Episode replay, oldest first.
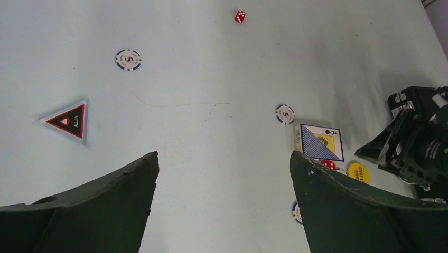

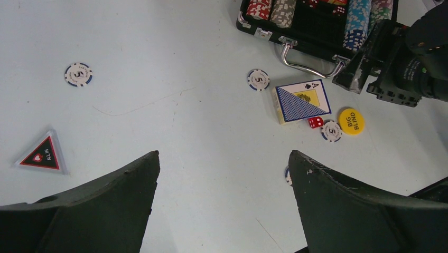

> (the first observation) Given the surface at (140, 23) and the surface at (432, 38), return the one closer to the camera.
The surface at (140, 23) and the surface at (432, 38) differ in depth, and the closer of them is the surface at (140, 23).
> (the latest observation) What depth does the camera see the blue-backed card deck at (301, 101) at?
From where the picture was taken, the blue-backed card deck at (301, 101) is about 391 mm away.
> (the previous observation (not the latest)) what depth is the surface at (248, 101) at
The surface at (248, 101) sits 425 mm from the camera.
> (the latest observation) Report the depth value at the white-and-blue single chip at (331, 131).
The white-and-blue single chip at (331, 131) appears at a camera distance of 409 mm.
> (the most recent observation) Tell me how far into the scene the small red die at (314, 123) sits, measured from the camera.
The small red die at (314, 123) is at a depth of 395 mm.
